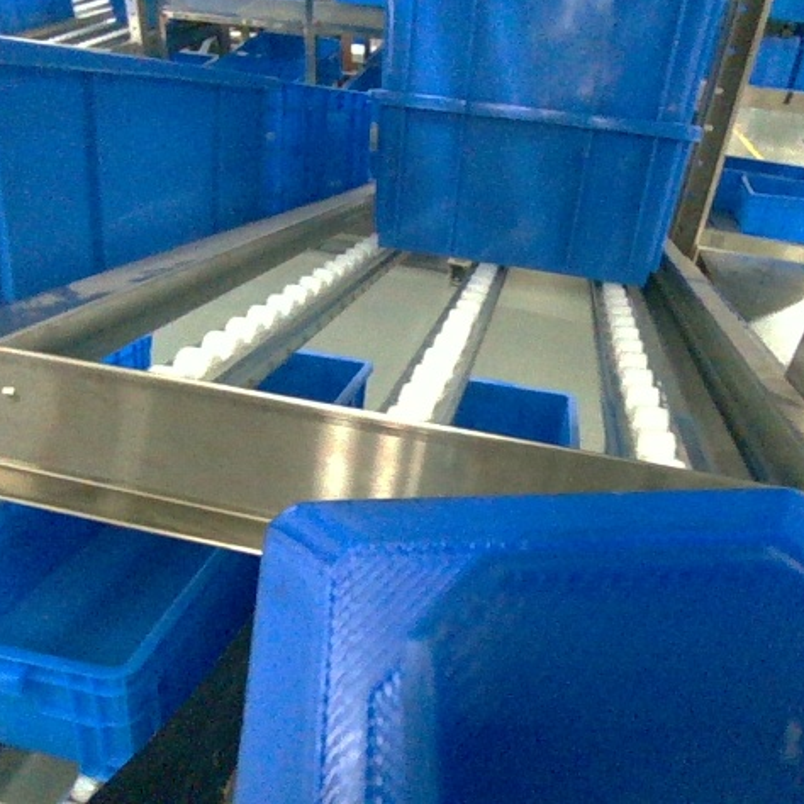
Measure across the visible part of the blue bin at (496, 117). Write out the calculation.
Real size ≈ 32.8 cm
Edge pixels: (379, 105), (695, 138)
Size in the image = √((695 - 379)² + (138 - 105)²) = 318 px
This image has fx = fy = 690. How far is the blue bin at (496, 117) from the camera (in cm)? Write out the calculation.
Depth = focal length × real size / size in the image = 690 × 32.8 / 318 = 71.2 cm
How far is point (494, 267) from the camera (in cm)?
78.2
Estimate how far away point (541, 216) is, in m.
0.748
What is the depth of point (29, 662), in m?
0.658
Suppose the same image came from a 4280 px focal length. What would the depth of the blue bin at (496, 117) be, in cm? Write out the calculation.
Depth = focal length × real size / size in the image = 4280 × 32.8 / 318 = 441.5 cm
